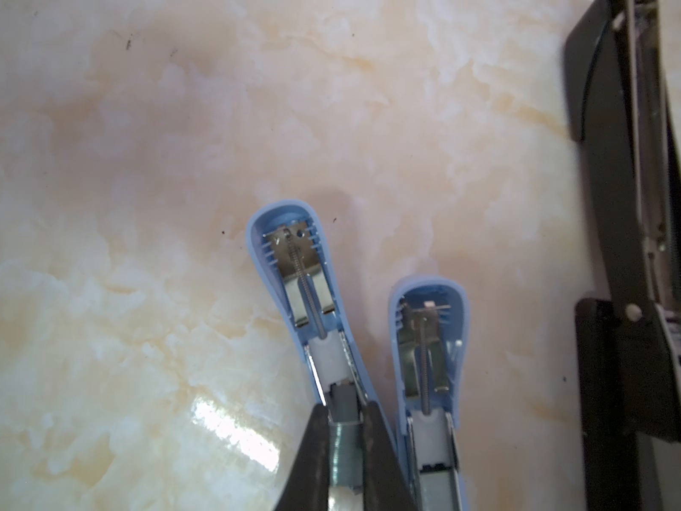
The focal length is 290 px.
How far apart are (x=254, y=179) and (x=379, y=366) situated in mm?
105

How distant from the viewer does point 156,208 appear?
0.472 feet

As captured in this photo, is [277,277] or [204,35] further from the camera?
[204,35]

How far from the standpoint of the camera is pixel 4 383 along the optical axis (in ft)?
0.429

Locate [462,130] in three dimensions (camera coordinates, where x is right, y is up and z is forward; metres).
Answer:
(0.064, 0.061, 0.148)

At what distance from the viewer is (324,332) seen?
115mm

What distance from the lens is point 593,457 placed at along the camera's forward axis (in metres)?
0.117

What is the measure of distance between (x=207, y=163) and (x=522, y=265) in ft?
0.536

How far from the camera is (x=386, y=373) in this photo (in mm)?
128

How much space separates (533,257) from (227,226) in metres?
0.149

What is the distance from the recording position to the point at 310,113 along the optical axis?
15.1cm

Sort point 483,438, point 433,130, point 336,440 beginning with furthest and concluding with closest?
1. point 433,130
2. point 483,438
3. point 336,440

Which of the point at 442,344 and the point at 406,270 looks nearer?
the point at 442,344

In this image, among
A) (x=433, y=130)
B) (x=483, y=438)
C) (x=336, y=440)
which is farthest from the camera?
(x=433, y=130)

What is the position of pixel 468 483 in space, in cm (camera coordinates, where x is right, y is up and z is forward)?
(5.4, -9.1, 12.0)

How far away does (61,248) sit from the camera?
141mm

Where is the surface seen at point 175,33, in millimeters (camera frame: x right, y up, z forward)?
(-92, 116, 161)

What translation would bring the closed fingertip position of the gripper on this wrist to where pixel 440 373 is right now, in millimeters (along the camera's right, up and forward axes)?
(38, 9, 14)

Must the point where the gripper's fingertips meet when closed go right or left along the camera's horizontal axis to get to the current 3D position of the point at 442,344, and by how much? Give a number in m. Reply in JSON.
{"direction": "right", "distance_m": 0.038}

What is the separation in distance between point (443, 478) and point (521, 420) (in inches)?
1.77

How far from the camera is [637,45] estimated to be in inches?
4.78

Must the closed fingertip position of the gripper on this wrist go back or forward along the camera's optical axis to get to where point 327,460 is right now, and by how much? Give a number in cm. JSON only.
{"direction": "back", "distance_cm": 2.3}

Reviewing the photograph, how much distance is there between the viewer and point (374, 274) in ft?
0.447

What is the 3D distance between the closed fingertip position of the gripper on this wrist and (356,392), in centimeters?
1.8

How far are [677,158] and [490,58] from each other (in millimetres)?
93

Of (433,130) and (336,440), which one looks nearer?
(336,440)

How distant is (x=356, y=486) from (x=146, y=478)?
92 mm
